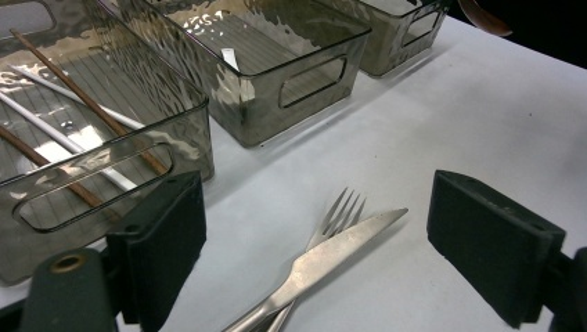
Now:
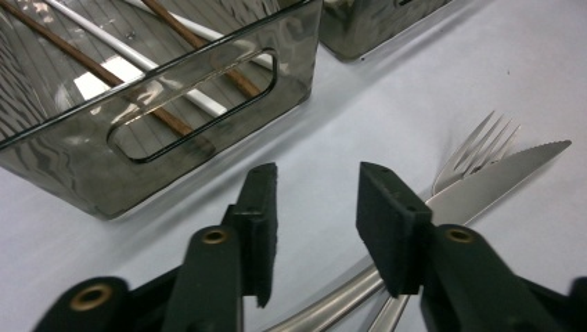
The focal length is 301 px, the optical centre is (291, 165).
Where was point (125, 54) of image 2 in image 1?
[58, 140]
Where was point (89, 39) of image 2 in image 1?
[29, 127]
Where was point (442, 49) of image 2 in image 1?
[326, 138]
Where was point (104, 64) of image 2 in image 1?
[38, 148]
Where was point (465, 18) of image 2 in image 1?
[347, 115]
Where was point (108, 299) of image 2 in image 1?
on the gripper
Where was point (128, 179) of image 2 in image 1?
[32, 246]
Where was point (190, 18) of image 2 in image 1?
[121, 112]
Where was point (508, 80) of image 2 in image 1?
[374, 162]
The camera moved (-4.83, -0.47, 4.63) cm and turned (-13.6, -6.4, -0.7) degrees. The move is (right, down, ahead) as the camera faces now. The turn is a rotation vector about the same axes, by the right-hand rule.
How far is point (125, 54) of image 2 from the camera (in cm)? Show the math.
Match in image 1: (58, 140)
Lens distortion: small
Without the rotation = (58, 140) rotated by (13.6, 6.4, 0.7) degrees = (99, 67)
Disparity in x = 99 − 125 = -26 px
Pixels from centre = 99 − 291 = -192 px
Depth = (focal length × move right − pixels from centre × move ahead) ÷ disparity = (301 × (-4.83) − (-192) × 4.63) ÷ (-26) = (-1453.83 − (-888.96)) ÷ (-26) = -564.87 ÷ (-26) = 21.7 cm
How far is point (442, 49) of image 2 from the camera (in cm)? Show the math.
Match in image 1: (326, 138)
Lens distortion: small
Without the rotation = (326, 138) rotated by (13.6, 6.4, 0.7) degrees = (364, 62)
Disparity in x = 364 − 442 = -78 px
Pixels from centre = 364 − 291 = 73 px
Depth = (focal length × move right − pixels from centre × move ahead) ÷ disparity = (301 × (-4.83) − 73 × 4.63) ÷ (-78) = (-1453.83 − 337.99) ÷ (-78) = -1791.82 ÷ (-78) = 23.0 cm
